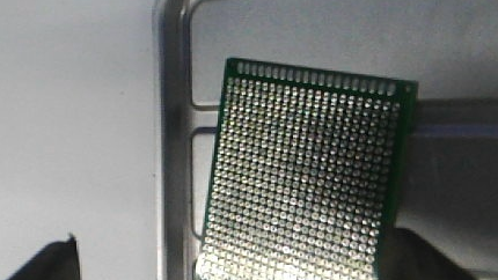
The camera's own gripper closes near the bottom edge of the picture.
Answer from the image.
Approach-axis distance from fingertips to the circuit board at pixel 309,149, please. 2.3 inches
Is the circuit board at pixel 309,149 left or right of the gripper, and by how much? 0.9 inches to the right
